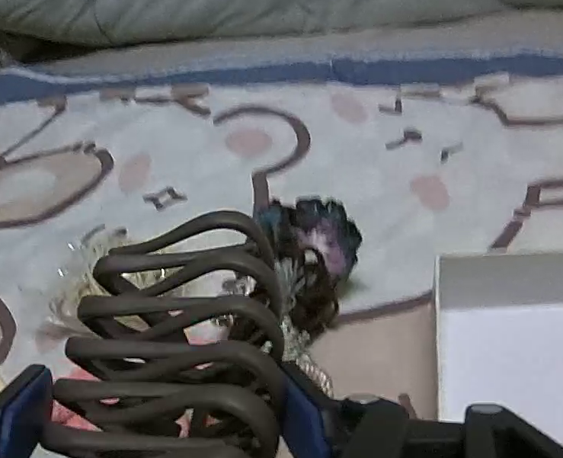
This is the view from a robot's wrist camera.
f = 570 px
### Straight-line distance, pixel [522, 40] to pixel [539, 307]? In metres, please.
0.421 metres

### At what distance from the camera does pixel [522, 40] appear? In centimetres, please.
63.9 centimetres

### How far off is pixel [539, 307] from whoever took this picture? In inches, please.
13.9 inches

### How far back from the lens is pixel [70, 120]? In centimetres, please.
56.6 centimetres

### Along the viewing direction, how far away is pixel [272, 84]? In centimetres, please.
58.0 centimetres

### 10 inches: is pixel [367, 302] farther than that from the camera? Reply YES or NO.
YES

